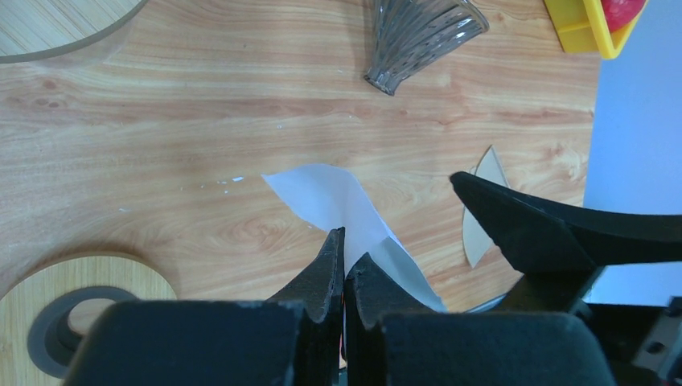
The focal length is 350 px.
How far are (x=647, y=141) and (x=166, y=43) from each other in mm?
695

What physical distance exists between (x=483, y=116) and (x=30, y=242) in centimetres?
43.3

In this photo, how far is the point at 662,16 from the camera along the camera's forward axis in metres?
0.53

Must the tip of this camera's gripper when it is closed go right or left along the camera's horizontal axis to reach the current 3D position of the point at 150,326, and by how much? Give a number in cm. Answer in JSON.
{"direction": "left", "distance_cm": 1.7}

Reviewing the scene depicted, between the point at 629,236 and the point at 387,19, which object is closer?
the point at 629,236

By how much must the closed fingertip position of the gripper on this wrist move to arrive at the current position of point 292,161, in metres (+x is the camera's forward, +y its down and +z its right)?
(0.147, -0.047, -0.045)

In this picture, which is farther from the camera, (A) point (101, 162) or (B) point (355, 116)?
(B) point (355, 116)

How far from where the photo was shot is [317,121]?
0.30 meters

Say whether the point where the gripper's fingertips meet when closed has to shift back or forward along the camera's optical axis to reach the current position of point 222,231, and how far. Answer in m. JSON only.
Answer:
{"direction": "forward", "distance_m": 0.124}

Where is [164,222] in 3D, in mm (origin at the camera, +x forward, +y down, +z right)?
(250, 19, -132)

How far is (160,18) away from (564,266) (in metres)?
0.29

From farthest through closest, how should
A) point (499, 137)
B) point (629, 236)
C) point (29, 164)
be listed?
point (499, 137)
point (29, 164)
point (629, 236)

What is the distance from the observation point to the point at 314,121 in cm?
30.0

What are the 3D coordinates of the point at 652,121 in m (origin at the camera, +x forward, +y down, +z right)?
(0.552, -0.121, 0.490)

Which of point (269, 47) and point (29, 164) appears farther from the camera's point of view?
point (269, 47)

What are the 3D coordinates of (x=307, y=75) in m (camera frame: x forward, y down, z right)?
(0.290, -0.100, -0.033)

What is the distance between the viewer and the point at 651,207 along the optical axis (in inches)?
22.42

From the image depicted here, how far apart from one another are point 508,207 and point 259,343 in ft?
0.65

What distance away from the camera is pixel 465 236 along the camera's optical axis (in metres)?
0.43

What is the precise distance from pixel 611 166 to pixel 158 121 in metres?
0.70

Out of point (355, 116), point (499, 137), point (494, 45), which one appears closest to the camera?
point (355, 116)

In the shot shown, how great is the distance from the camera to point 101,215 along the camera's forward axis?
0.750 ft

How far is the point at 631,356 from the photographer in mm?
141

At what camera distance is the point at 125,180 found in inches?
9.16

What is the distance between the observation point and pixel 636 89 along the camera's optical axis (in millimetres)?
563

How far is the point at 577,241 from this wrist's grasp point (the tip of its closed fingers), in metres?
0.12

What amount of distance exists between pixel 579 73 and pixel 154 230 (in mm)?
598
